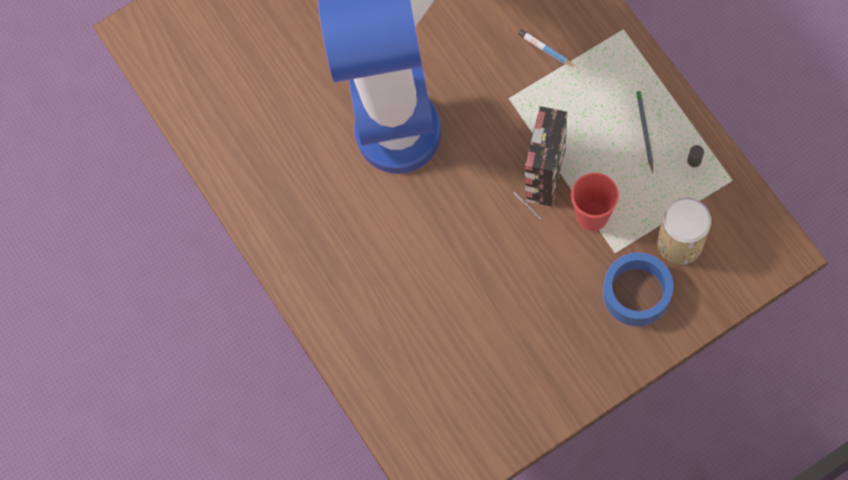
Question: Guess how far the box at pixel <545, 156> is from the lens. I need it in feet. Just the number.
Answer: 7.2

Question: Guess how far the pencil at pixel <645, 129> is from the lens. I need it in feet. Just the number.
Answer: 7.8

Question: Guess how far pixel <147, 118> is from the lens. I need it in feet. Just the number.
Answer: 10.3

